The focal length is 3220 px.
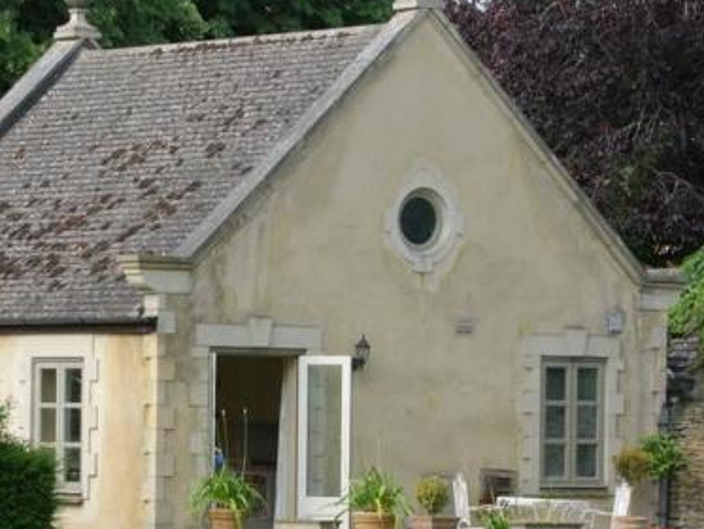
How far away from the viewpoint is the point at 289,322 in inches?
1263

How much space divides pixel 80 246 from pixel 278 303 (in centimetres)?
226

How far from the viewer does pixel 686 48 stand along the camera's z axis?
1713 inches

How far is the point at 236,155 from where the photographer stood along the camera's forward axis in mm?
32679

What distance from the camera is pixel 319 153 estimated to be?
106ft

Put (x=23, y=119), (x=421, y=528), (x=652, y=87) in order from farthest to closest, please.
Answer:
(x=652, y=87)
(x=23, y=119)
(x=421, y=528)

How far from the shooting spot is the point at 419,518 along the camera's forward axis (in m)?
29.2

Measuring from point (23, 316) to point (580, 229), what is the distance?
20.5 ft

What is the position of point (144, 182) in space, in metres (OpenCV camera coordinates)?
(-2.14, -0.85, 33.21)

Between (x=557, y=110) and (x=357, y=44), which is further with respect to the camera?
(x=557, y=110)

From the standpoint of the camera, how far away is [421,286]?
33.2 meters

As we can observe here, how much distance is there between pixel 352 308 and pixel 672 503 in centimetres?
649

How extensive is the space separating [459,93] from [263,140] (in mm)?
2211

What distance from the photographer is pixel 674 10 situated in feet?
143

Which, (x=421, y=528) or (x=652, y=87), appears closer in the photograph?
(x=421, y=528)

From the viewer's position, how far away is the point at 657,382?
35418 millimetres

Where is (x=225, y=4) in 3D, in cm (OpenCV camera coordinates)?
(-199, -409, 5076)

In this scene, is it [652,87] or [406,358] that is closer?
[406,358]

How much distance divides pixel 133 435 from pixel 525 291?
5.00m

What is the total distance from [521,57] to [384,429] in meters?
12.4

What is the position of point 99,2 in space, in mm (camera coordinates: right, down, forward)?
(-3199, -3306, 40779)

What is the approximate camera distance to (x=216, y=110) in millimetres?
33750

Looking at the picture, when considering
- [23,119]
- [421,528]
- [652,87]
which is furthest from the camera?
[652,87]
